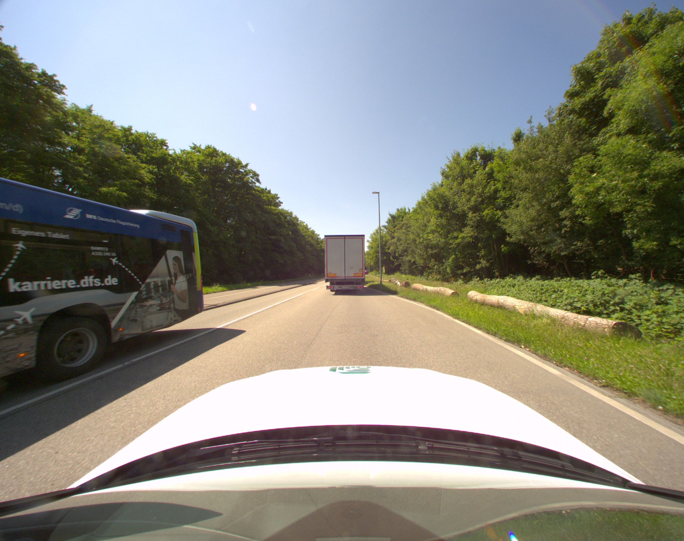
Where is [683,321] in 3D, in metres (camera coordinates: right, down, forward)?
(6.59, 1.02, 5.01)

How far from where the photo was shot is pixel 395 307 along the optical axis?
10376mm

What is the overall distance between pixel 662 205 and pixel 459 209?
450 inches

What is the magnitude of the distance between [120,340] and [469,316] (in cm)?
819

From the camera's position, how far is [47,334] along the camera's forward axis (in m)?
3.69

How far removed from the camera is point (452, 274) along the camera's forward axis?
2428 centimetres

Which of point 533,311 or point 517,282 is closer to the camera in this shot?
point 533,311

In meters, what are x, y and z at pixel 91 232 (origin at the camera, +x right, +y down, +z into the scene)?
(-4.43, -0.63, 4.45)

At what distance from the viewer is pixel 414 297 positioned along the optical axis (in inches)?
498

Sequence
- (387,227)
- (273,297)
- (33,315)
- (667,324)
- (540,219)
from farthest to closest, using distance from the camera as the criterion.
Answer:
(387,227)
(273,297)
(540,219)
(667,324)
(33,315)

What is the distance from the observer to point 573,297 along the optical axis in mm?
7037

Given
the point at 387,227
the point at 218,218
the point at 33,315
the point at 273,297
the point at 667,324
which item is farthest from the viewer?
the point at 387,227

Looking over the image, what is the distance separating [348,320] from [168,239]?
205 inches

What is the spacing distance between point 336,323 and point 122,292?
484 centimetres

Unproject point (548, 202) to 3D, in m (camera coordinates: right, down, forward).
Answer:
(8.85, -2.89, 11.22)

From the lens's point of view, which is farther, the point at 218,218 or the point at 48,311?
the point at 218,218

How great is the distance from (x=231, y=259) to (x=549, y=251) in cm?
2986

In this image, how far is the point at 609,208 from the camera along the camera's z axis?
7.98m

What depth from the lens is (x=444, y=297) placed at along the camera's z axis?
36.2 ft

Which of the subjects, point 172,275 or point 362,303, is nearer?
point 172,275

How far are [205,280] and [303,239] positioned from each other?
57.9m

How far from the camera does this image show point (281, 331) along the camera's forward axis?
6.73 metres

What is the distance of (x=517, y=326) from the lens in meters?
5.50
